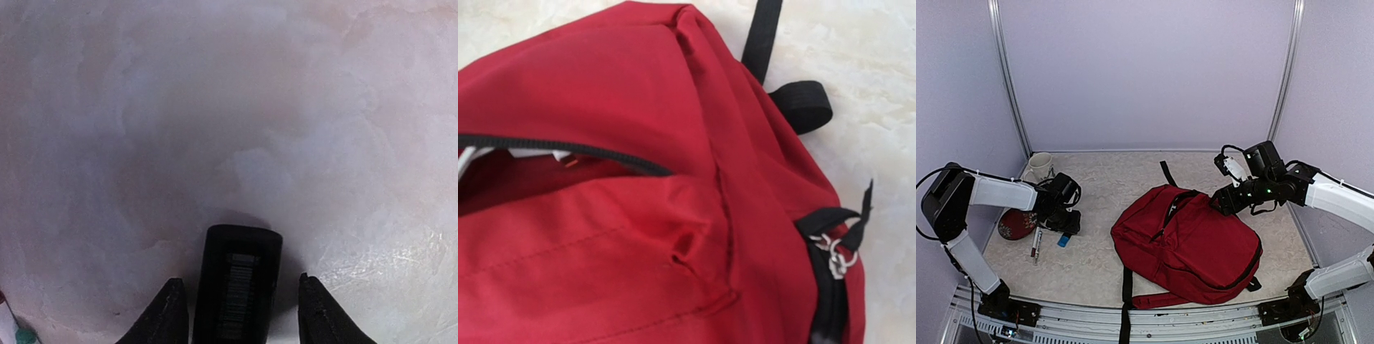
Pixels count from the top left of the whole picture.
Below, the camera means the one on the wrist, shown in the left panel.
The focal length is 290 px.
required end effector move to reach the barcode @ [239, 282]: left by 0.001 metres / up by 0.010 metres / back by 0.004 metres
